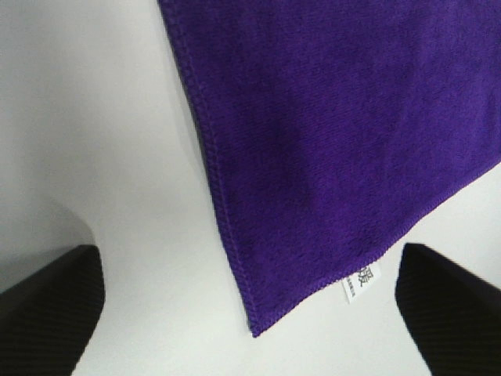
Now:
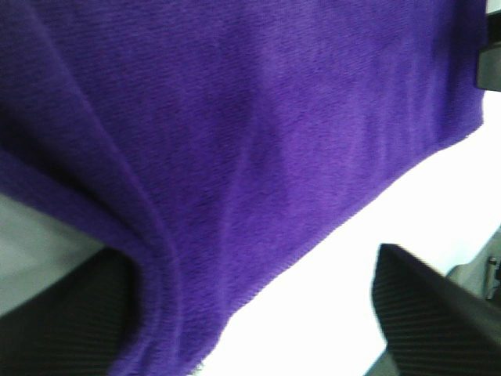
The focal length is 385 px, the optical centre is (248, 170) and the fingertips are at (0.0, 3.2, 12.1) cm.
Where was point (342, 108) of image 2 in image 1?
[471, 85]
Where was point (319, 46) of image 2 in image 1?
[458, 35]
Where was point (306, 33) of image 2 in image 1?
[450, 25]
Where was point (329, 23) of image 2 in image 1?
[464, 19]
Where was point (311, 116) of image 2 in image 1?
[450, 89]
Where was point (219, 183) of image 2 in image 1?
[388, 129]
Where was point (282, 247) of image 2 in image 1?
[424, 193]
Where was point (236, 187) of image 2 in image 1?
[398, 136]
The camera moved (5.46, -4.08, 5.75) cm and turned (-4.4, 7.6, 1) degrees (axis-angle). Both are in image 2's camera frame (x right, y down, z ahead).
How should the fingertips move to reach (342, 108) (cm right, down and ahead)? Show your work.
Match in image 1: (471, 85)
Lens distortion: small
Without the rotation = (471, 85) rotated by (4.4, -7.6, -1) degrees = (409, 57)
Shift in x = 409 - 342 = 67 px
Pixels from centre = 409 - 248 = 161 px
Depth = (focal length × move right - pixels from centre × move ahead) / shift = (385 × 5.46 - 161 × 5.75) / 67 = (2102.1 - 925.75) / 67 = 1176.35 / 67 = 17.6 cm
Right of the camera = (x - centre x) × depth / focal length = (342 - 248) × 17.6 / 385 = 4.3 cm
Down from the camera = (y - centre y) × depth / focal length = (108 - 170) × 17.6 / 385 = -2.8 cm
From the fingertips = (right, down, depth) - fingertips = (4.3, -2.8, 17.6) - (0.0, 3.2, 12.1) = (4.3, -6.0, 5.5) cm
Would the fingertips close on that exact spot? no
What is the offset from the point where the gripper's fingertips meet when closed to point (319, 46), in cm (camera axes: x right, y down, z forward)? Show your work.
Match in image 1: (458, 35)
Lens distortion: small
Without the rotation = (458, 35) rotated by (4.4, -7.6, -1) degrees = (398, 7)
Shift in x = 398 - 319 = 79 px
Pixels from centre = 398 - 248 = 150 px
Depth = (focal length × move right - pixels from centre × move ahead) / shift = (385 × 5.46 - 150 × 5.75) / 79 = (2102.1 - 862.5) / 79 = 1239.6 / 79 = 15.7 cm
Right of the camera = (x - centre x) × depth / focal length = (319 - 248) × 15.7 / 385 = 2.9 cm
Down from the camera = (y - centre y) × depth / focal length = (46 - 170) × 15.7 / 385 = -5.1 cm
From the fingertips = (right, down, depth) - fingertips = (2.9, -5.1, 15.7) - (0.0, 3.2, 12.1) = (2.9, -8.3, 3.6) cm
Would the fingertips close on that exact spot? no
